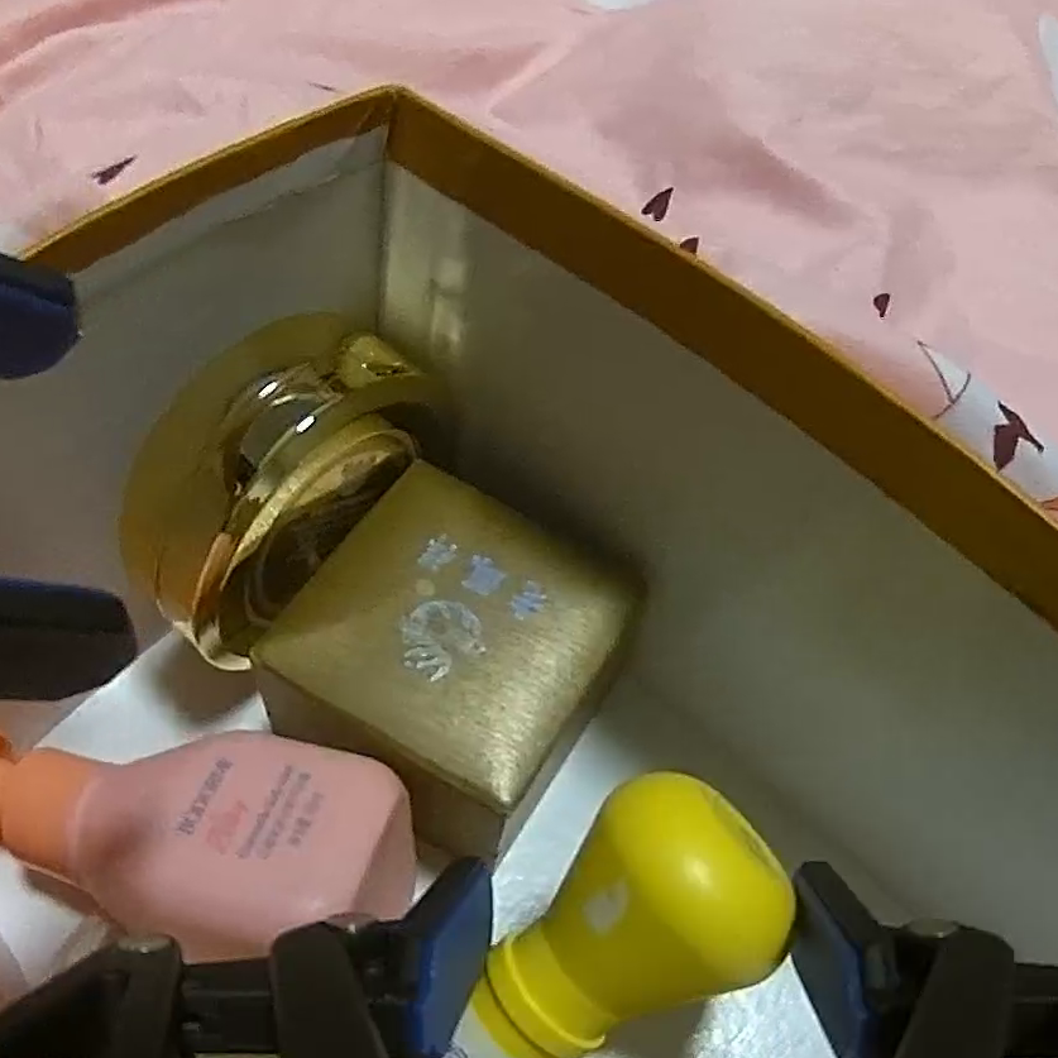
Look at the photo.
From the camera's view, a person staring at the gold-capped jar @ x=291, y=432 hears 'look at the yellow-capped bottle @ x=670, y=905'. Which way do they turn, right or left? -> Right.
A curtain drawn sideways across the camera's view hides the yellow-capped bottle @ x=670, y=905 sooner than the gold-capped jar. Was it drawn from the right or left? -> Right.
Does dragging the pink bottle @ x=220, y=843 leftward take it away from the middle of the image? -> Yes.
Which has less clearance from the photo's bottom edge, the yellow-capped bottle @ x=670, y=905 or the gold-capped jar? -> The yellow-capped bottle.
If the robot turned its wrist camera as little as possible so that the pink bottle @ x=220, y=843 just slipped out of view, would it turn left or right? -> Right.
